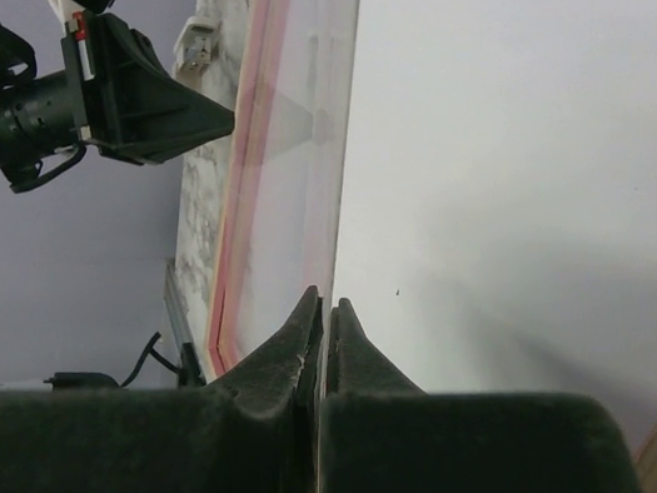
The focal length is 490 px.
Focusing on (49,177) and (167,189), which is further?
(167,189)

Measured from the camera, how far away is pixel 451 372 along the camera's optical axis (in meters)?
0.169

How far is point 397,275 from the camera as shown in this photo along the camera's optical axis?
20.0 cm

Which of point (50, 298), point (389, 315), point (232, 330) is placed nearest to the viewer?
point (389, 315)

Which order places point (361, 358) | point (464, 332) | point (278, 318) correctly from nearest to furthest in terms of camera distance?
point (361, 358) < point (464, 332) < point (278, 318)

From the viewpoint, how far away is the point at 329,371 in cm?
9.1

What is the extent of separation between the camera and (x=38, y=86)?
36.2 centimetres

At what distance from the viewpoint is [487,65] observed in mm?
154

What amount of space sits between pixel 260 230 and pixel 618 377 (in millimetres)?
278

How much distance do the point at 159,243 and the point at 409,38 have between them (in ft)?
2.079

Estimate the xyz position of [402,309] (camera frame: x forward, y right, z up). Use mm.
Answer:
(197, 30, -25)

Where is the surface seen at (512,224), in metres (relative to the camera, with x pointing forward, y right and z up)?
(0.144, 0.055, 0.007)

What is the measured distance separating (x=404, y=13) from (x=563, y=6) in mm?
81

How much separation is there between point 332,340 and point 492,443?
0.250ft

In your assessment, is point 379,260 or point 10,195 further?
point 10,195

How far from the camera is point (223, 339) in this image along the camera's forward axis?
16.95 inches

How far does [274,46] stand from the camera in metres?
0.336

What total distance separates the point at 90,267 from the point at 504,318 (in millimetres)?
706

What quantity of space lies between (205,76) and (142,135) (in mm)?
205

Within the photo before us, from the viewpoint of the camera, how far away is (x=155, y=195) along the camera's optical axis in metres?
0.717

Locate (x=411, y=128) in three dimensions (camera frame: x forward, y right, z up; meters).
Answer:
(0.192, 0.033, 0.047)

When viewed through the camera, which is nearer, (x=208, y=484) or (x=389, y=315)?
(x=208, y=484)

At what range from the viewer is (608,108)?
116 mm
